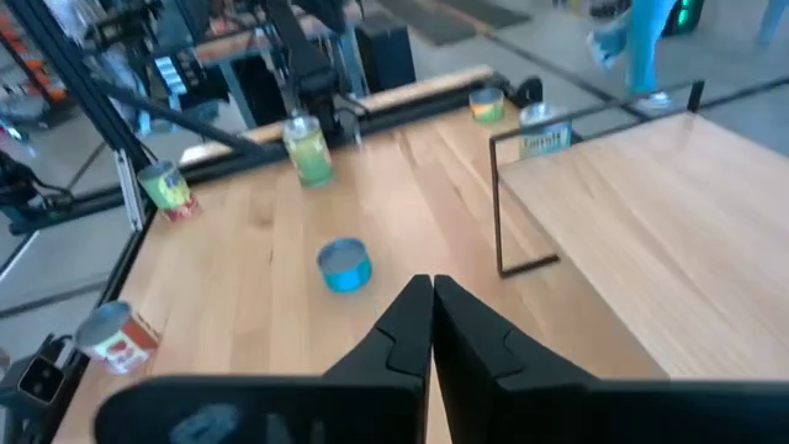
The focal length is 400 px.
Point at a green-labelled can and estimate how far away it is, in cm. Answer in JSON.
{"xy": [302, 135], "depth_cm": 64.2}
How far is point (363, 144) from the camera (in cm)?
77.7
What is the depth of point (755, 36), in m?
2.64
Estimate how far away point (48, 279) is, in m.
2.17
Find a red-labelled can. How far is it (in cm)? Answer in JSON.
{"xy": [116, 338], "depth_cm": 44.0}
